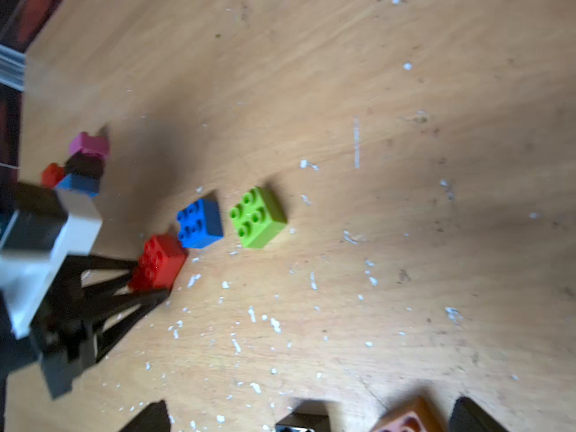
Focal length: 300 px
Input: If the centre marker had to be moved to sit on the square blue brick at (201,229), should the marker go right or left?
[a] right
[b] left
Output: b
Input: Would rotating the camera to the right push the square blue brick at (201,229) further from the centre of view?
[a] no
[b] yes
Output: b
